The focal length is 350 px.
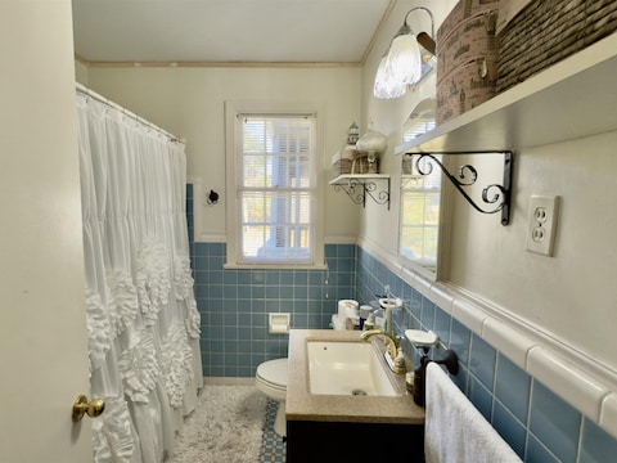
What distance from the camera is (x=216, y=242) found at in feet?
8.43

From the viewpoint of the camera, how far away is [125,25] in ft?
6.34

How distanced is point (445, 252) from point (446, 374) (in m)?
0.36

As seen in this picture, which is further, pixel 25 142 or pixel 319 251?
pixel 319 251

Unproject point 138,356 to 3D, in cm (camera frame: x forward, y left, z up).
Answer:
(158, 79, -58)

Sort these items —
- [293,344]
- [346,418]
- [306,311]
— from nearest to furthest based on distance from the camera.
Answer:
1. [346,418]
2. [293,344]
3. [306,311]

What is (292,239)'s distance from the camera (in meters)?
2.62

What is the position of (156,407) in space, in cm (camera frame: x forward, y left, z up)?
(179, 79, -91)

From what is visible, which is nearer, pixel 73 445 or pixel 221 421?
pixel 73 445

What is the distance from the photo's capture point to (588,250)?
0.63 meters

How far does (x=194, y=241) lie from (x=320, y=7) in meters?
1.69

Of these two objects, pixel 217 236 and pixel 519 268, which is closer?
pixel 519 268

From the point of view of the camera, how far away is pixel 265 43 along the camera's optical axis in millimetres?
2182

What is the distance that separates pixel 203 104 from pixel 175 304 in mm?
1402

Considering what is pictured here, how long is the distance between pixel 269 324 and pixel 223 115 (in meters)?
1.57

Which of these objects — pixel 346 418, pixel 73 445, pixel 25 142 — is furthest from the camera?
pixel 346 418

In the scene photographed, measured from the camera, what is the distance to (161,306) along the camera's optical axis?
187 cm

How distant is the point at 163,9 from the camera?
1787mm

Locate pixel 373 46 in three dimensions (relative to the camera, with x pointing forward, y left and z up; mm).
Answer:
(2190, -390, 1128)

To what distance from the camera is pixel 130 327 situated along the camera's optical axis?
151cm

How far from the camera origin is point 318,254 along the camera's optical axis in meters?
2.62

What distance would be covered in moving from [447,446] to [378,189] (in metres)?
1.36

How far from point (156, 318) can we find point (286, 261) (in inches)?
41.8
